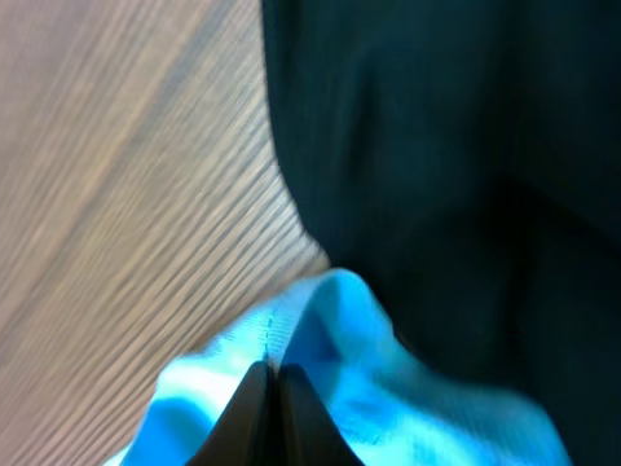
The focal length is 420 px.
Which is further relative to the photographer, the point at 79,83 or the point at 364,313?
the point at 79,83

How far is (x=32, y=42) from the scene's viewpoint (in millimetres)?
156

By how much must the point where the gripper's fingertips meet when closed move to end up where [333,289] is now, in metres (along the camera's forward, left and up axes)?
(0.027, -0.015, 0.018)

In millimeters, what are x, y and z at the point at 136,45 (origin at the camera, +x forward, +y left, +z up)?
(141, 61, 65)

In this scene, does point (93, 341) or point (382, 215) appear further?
point (93, 341)

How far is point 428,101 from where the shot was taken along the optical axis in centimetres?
10.4

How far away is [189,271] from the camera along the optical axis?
151 mm

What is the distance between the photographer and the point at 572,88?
0.093 metres

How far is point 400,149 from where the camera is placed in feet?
0.354

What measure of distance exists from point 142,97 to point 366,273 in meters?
0.099

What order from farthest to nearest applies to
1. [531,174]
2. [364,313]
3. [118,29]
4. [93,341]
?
[93,341] → [118,29] → [364,313] → [531,174]

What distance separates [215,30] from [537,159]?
0.099 meters

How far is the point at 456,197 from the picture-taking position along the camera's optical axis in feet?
0.344

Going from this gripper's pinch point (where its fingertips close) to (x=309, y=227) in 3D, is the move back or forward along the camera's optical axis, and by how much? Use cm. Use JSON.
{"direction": "forward", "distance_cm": 2.5}

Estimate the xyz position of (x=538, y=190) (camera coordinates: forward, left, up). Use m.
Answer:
(0.097, -0.050, 0.009)

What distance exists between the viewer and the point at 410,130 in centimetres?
10.7

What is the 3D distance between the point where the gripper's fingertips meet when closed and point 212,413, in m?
0.068

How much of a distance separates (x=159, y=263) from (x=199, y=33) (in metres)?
0.082

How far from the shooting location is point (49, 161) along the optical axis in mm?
165

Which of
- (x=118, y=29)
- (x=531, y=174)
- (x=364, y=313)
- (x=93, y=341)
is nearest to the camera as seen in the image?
(x=531, y=174)

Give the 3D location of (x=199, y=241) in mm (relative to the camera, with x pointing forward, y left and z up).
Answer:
(147, 40, -3)

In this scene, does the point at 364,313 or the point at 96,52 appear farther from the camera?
the point at 96,52

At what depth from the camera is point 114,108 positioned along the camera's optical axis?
149mm

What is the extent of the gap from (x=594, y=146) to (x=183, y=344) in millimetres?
141

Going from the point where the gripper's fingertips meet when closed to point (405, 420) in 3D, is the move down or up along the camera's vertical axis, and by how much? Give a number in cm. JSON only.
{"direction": "down", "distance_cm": 1.8}

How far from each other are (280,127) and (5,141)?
13.6 centimetres

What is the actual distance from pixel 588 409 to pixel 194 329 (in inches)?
4.70
